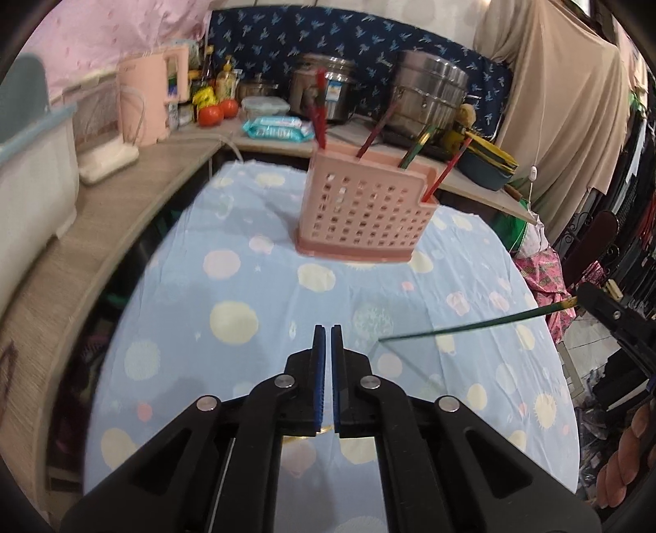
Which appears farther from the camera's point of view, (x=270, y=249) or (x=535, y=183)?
(x=535, y=183)

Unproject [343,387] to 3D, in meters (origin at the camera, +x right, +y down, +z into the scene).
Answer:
(0.005, 0.041, 0.078)

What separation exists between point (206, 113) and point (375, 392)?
0.815 meters

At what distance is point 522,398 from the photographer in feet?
0.782

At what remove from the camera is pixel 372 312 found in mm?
300

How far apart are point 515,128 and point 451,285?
1.077 metres

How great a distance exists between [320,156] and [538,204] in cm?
145.0

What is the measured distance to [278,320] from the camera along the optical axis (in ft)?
0.869

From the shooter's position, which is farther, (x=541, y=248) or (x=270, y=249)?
(x=541, y=248)

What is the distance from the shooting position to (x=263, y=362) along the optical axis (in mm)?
229

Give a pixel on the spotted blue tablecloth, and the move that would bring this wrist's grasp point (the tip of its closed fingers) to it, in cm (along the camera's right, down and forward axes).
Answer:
(230, 287), offset (-11.5, -1.0, 14.8)

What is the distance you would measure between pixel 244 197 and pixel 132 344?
0.961ft

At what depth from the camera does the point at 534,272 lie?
2.573 ft

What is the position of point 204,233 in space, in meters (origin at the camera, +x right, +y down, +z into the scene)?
(-0.177, -0.047, 0.326)

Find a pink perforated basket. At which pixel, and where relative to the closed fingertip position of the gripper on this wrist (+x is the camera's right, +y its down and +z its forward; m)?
(363, 217), offset (0.044, -0.096, 0.182)

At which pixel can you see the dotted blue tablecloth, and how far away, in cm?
[263,287], 28.9 cm

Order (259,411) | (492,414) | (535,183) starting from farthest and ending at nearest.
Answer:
(535,183)
(492,414)
(259,411)

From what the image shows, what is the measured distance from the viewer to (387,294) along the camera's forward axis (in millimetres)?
326

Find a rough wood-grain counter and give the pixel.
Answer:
(94, 229)

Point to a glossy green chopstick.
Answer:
[472, 328]

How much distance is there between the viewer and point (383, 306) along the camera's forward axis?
308mm

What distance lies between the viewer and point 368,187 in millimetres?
281
